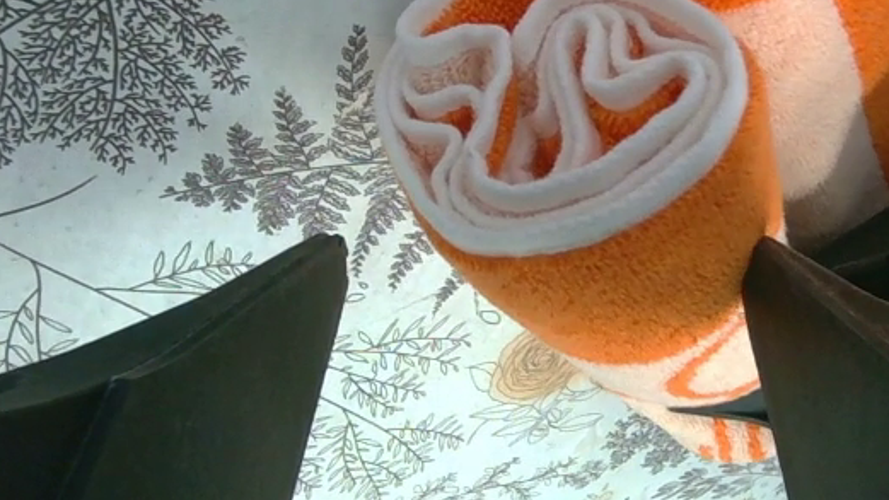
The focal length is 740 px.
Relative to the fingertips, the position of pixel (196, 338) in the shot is lower.
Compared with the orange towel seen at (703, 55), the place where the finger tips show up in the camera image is lower.
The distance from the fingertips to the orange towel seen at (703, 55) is 5 cm.
